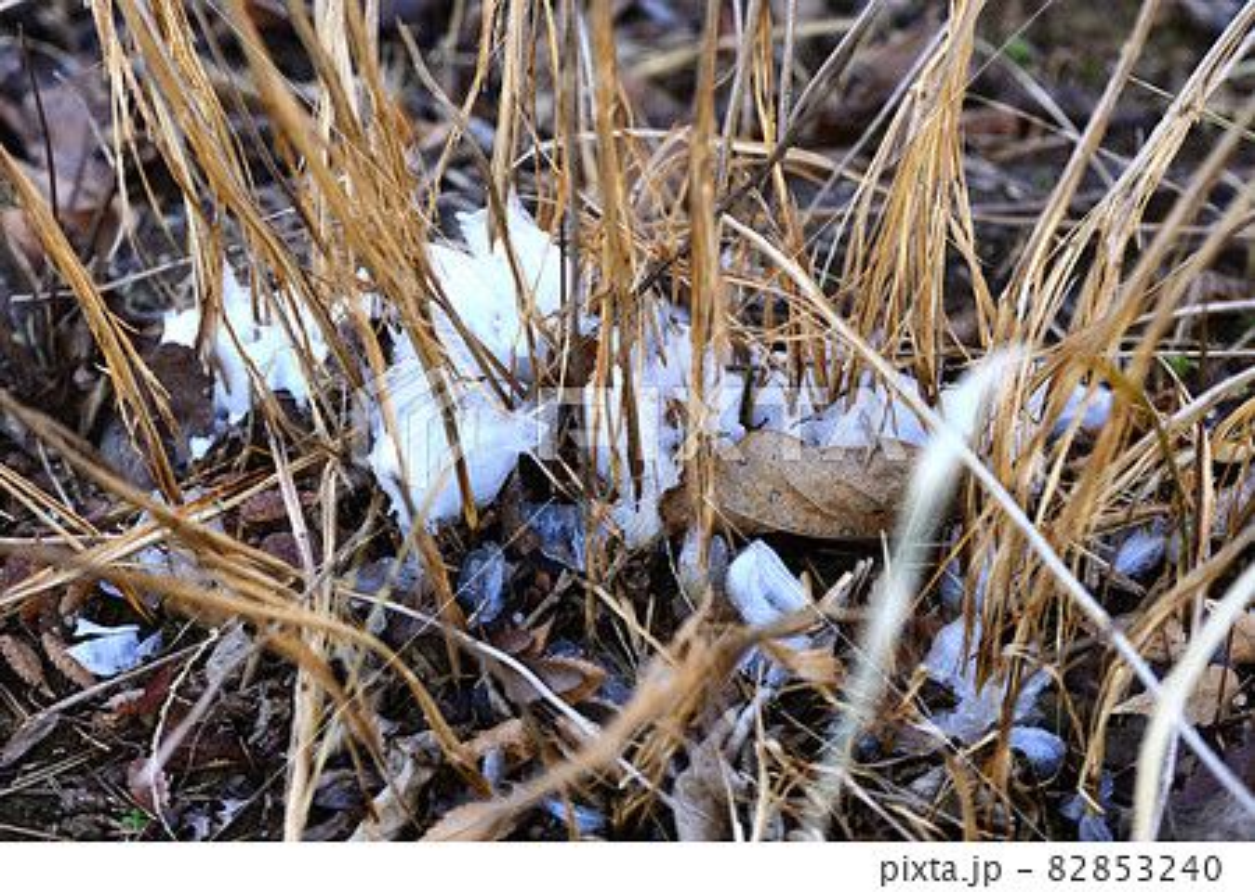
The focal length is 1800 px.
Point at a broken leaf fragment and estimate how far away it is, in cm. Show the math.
Position in the image: (810, 486)
Edges: (715, 483), (904, 489)
Apparent span = √((904 − 715)² + (489 − 483)²) = 189 px
True span ≈ 5.8 cm
Distance from the camera = focal length × true span / apparent span = 1800 × 5.8 / 189 = 55.2 cm
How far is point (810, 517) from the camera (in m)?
0.550
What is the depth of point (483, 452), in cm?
55.2
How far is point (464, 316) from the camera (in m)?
0.575
